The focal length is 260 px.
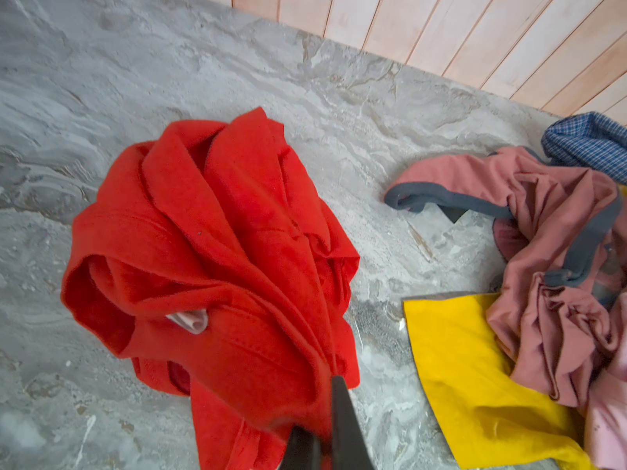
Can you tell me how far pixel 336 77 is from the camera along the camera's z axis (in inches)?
14.44

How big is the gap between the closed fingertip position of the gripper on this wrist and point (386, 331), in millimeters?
185

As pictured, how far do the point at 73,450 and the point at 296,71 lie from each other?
408mm

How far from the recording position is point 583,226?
0.268 meters

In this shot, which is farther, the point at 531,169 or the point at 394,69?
the point at 394,69

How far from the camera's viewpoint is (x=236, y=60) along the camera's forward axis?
33.9 cm

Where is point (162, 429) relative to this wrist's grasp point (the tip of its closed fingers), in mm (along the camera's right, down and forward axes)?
(-117, 84, 107)

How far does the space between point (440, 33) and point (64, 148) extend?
0.489 metres

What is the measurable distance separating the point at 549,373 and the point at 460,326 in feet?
0.278

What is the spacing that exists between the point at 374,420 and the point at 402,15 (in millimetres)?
479

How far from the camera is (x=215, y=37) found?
344 mm

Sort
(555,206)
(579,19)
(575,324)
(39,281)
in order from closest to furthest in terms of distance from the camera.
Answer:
(39,281)
(575,324)
(555,206)
(579,19)

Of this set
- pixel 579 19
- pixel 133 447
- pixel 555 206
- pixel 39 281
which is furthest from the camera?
pixel 579 19

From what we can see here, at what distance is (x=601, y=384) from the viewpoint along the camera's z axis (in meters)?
0.232

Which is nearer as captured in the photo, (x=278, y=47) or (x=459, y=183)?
(x=459, y=183)

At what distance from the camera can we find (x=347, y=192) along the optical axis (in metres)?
0.307

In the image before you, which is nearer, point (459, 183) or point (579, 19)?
point (459, 183)

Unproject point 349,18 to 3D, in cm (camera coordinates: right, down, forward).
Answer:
(5.4, -29.5, 38.9)

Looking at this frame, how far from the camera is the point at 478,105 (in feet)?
1.367

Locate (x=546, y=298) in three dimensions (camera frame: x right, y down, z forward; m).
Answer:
(0.235, 0.060, 0.253)

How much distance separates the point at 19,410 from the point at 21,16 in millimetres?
363

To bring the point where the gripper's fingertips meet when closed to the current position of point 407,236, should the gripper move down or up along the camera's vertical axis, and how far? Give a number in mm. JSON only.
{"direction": "up", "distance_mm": 50}

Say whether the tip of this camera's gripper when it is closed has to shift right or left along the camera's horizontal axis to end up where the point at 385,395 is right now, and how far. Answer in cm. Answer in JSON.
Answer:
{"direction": "right", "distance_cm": 6.4}

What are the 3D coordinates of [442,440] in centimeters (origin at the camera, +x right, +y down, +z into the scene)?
(12.1, 17.9, 23.6)

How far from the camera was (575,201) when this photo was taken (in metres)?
0.273

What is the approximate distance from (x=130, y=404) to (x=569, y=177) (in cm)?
47.2

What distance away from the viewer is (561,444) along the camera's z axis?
21.9 cm
